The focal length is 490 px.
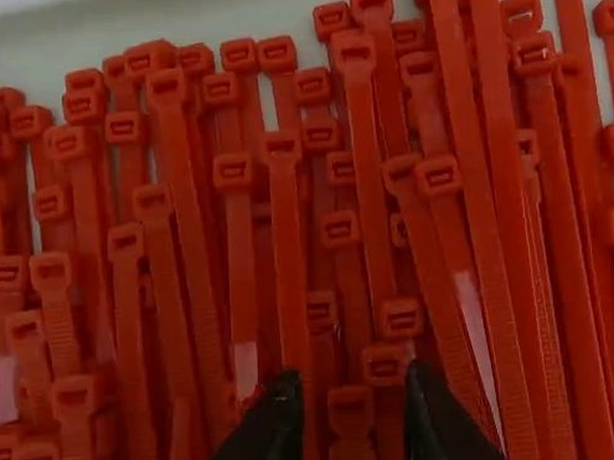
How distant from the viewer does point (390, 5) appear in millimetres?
110

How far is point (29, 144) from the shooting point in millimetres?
132

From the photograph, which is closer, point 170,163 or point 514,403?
point 514,403

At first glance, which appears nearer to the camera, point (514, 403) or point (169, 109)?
point (514, 403)

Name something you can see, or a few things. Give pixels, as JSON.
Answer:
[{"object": "ties", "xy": [355, 221]}]

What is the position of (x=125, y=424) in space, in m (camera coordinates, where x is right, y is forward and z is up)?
(-0.039, 0.110, -0.042)

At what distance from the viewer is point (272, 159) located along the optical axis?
0.110 meters

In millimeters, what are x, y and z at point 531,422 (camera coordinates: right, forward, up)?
(44, 91, -37)

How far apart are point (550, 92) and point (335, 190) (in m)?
0.052

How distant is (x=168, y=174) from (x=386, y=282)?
0.057m

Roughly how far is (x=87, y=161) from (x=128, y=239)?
0.071 ft

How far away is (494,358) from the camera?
0.094 m

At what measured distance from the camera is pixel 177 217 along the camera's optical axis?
0.114m

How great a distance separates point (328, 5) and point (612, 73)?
0.069 meters

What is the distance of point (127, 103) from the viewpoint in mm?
124

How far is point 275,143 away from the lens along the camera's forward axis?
111mm

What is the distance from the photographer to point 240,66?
4.73 inches
